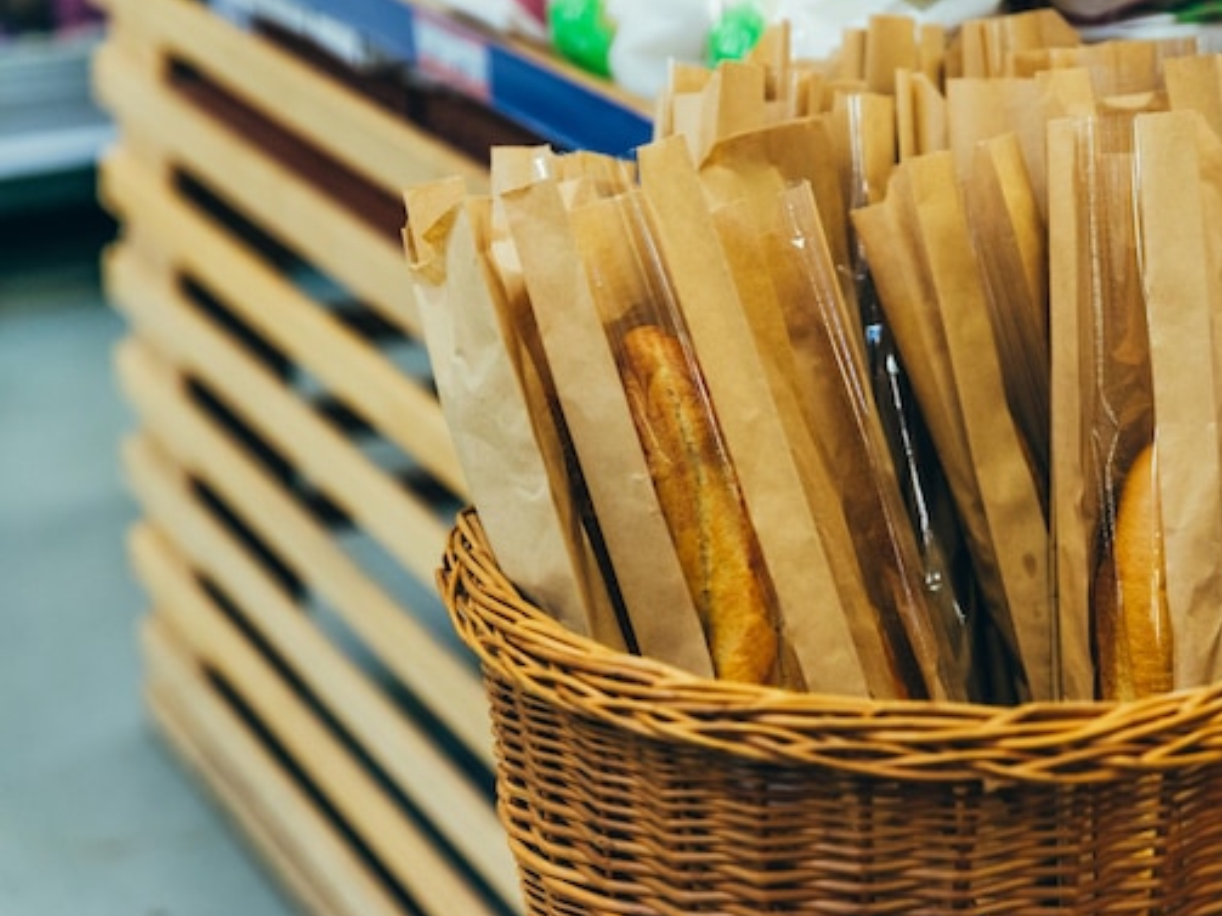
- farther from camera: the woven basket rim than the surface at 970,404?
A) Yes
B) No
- B
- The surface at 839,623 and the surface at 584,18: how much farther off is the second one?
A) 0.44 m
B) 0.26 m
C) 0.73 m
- A
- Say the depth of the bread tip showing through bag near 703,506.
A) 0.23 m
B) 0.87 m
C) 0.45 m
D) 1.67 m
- D
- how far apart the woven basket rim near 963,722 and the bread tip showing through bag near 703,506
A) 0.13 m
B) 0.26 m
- B
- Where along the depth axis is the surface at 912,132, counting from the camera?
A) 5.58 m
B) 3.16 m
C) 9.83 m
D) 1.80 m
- D
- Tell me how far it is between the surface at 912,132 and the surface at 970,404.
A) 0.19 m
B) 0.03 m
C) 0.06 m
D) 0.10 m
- A
